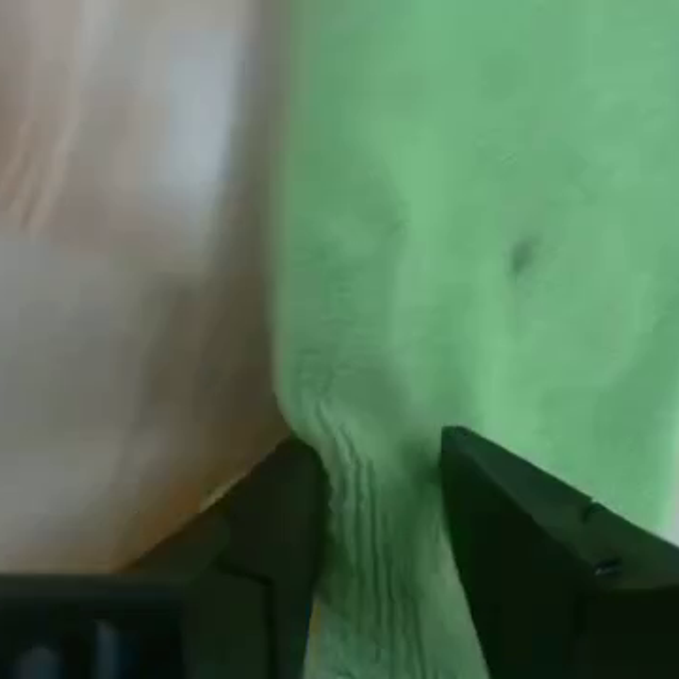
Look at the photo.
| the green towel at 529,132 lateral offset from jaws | Right 3.4 centimetres |
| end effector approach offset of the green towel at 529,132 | 4.4 centimetres |
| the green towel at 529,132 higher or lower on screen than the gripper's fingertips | Higher |
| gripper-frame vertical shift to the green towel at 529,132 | Up 5.2 centimetres |
